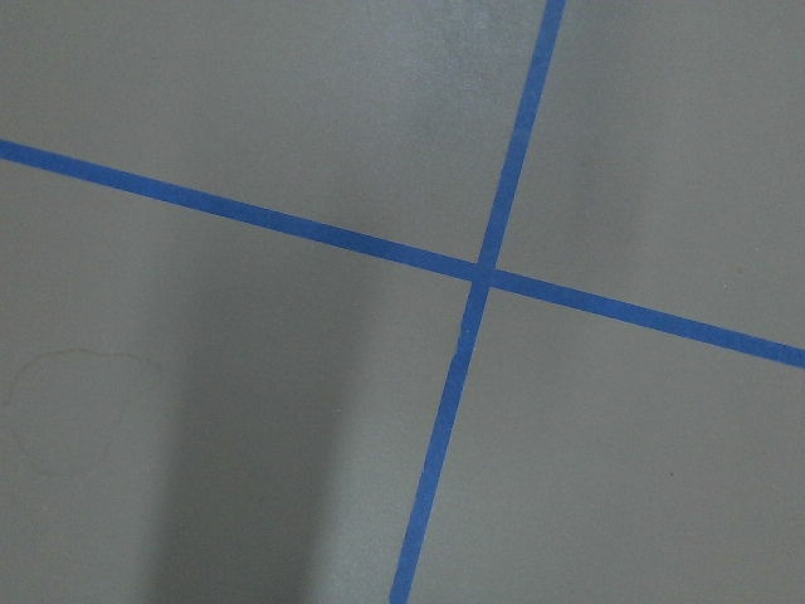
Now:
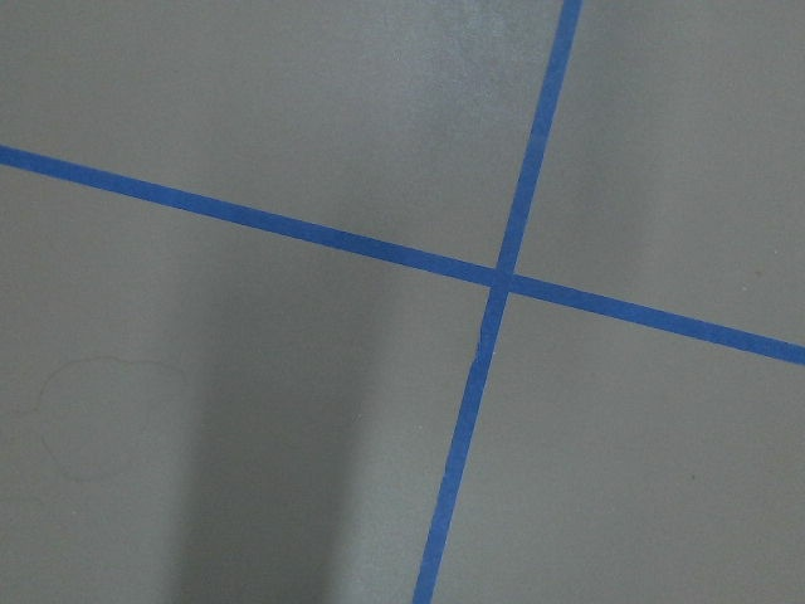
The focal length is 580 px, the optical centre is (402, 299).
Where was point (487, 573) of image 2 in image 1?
[465, 569]
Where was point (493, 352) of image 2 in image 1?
[474, 348]
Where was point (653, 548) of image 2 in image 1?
[631, 544]
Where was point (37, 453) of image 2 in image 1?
[8, 447]
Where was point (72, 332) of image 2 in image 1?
[45, 324]
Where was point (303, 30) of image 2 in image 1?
[285, 19]
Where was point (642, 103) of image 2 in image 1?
[625, 99]
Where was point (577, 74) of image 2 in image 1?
[562, 68]
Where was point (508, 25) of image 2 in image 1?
[493, 18]
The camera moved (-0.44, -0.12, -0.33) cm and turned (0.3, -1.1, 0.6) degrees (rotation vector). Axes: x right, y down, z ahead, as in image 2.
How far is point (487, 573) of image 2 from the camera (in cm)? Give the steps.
In image 1: (465, 569)
Lens distortion: small
With the camera's turn undone = (465, 569) rotated by (-0.3, 1.1, -0.6) degrees = (479, 573)
Parallax in x = 479 - 487 = -8 px, too small to triangulate
Depth by eye ≈ 31.5 cm
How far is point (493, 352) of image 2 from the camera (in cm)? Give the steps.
In image 1: (474, 348)
Lens distortion: small
With the camera's turn undone = (474, 348) rotated by (-0.3, 1.1, -0.6) degrees = (486, 350)
Parallax in x = 486 - 493 = -7 px, too small to triangulate
Depth by eye ≈ 31.5 cm
